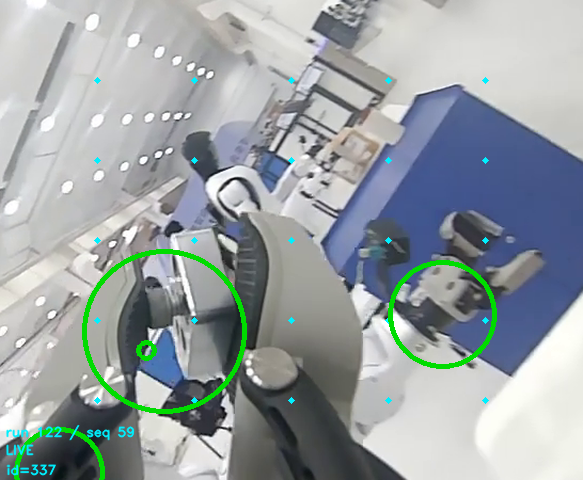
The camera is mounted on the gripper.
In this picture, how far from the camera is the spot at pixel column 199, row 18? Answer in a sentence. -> Seen from the camera, the spot at pixel column 199, row 18 lies at a depth of 6.81 metres.
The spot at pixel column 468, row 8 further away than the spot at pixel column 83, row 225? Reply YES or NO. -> NO.
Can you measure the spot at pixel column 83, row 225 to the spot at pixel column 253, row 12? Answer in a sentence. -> The spot at pixel column 83, row 225 and the spot at pixel column 253, row 12 are 3.59 metres apart.
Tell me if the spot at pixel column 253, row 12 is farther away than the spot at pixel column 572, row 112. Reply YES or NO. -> YES.
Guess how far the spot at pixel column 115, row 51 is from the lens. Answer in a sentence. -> In this image, the depth of the spot at pixel column 115, row 51 is roughly 6.24 metres.
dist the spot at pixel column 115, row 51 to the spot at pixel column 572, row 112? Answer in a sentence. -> Measured point to point, the spot at pixel column 115, row 51 and the spot at pixel column 572, row 112 are 5.25 metres apart.
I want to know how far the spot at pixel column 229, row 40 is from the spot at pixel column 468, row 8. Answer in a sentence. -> The actual distance between the spot at pixel column 229, row 40 and the spot at pixel column 468, row 8 is close to 2.90 metres.
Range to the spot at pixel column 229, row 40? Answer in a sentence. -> From where the picture was taken, the spot at pixel column 229, row 40 is about 6.93 metres away.
